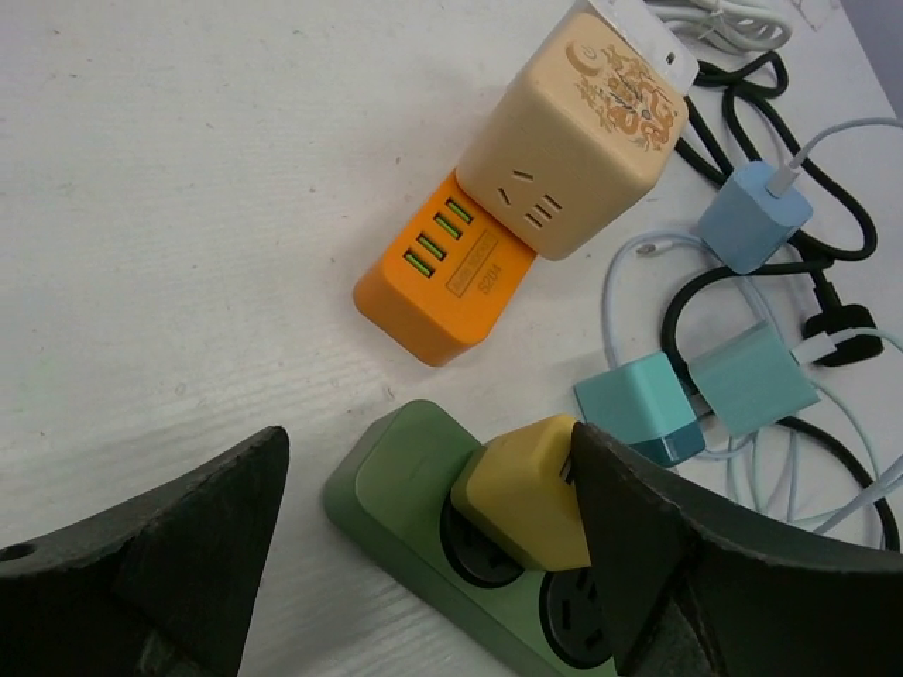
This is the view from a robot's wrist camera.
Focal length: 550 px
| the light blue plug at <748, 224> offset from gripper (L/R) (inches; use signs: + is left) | -6.3 |
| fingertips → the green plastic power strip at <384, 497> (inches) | 1.4 |
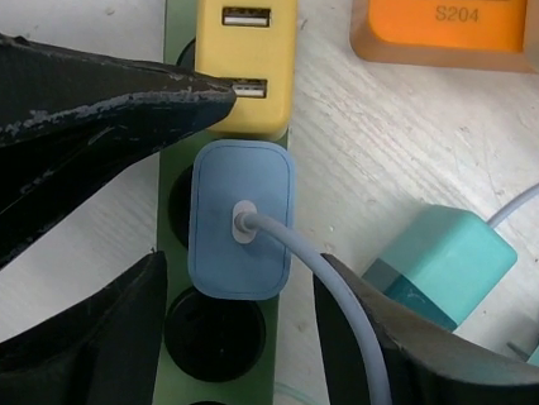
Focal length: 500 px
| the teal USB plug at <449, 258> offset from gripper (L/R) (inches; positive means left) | -2.8 |
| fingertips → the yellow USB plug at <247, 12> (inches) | 2.8 |
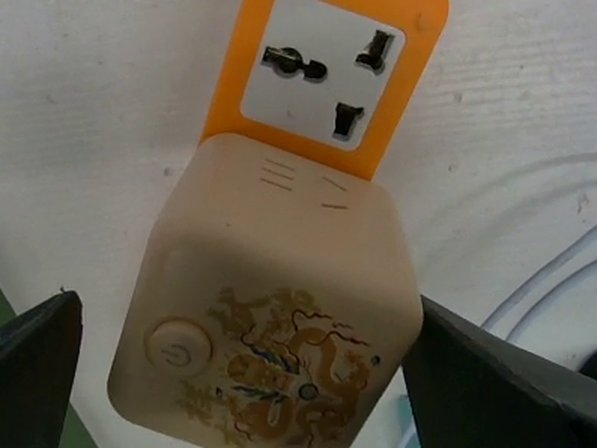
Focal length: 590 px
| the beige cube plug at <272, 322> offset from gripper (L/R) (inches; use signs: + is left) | -0.3 |
